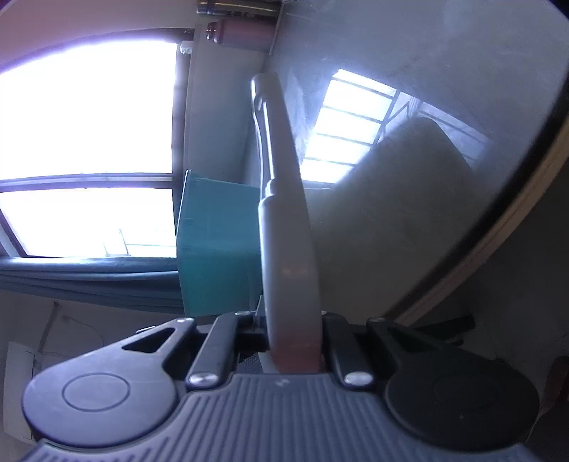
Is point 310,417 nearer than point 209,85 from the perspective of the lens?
Yes

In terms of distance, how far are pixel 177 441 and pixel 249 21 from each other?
30.57 inches

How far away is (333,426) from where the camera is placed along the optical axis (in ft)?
0.133

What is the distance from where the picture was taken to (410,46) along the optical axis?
0.141 m

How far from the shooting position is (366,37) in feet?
0.636

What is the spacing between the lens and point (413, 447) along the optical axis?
3.2 centimetres

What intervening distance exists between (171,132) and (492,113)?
111.2 centimetres

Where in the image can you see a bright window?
[89, 142]

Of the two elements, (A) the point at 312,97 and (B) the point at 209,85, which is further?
(B) the point at 209,85

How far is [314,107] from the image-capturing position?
0.317m

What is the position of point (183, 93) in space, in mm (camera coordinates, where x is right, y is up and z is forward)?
(-385, 554, 840)

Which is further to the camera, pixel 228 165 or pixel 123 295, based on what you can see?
pixel 123 295

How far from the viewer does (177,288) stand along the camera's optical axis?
1.338m

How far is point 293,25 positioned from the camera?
0.423 meters

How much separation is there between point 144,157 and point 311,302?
1.234 meters

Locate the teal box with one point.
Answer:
[217, 244]

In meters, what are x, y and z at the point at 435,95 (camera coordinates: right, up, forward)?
(0.094, 0.091, 0.128)

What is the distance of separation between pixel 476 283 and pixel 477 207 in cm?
92.2

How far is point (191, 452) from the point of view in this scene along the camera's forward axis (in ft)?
0.107
